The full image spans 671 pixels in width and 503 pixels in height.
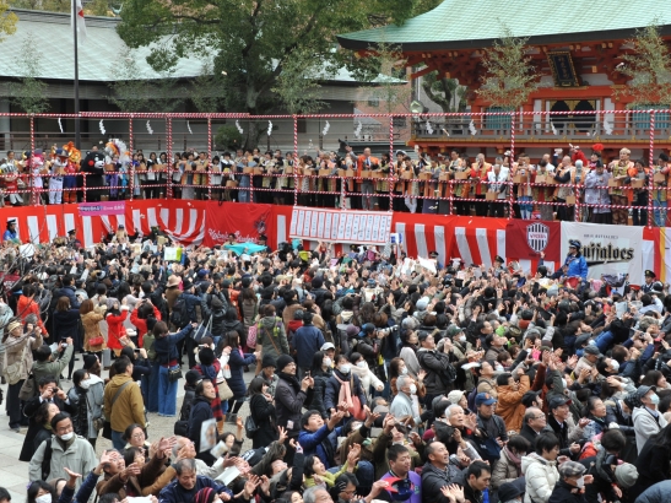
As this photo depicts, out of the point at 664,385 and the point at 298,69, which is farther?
the point at 298,69

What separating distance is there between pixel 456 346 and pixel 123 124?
87.7 feet

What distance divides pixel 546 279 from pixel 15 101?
71.8 feet

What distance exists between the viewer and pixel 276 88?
30.5 m

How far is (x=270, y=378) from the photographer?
10.1 m

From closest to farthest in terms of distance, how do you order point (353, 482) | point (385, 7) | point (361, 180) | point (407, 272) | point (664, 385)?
point (353, 482) < point (664, 385) < point (407, 272) < point (361, 180) < point (385, 7)

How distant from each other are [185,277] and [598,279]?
8303 mm

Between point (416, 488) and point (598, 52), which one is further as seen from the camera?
point (598, 52)

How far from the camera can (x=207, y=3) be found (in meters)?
29.5

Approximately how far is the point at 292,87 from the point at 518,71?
22.8ft

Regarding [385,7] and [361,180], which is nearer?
[361,180]

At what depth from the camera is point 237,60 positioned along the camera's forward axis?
102 ft

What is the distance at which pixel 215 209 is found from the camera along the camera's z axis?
25.8 m

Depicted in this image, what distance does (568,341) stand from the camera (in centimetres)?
1234

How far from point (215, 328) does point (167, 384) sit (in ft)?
4.28

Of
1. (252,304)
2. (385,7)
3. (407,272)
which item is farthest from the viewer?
(385,7)

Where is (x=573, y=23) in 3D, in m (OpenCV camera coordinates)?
(6.55, -6.26, 26.85)

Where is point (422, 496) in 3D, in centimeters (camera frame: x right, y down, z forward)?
(67, 188, 757)

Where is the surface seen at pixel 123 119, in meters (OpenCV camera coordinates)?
(-7.81, -4.85, 35.50)

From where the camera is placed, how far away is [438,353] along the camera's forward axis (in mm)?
10872

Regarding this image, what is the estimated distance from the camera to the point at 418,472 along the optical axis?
770 cm

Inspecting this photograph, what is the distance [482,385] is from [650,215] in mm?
10720

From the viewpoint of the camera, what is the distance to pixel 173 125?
117 ft
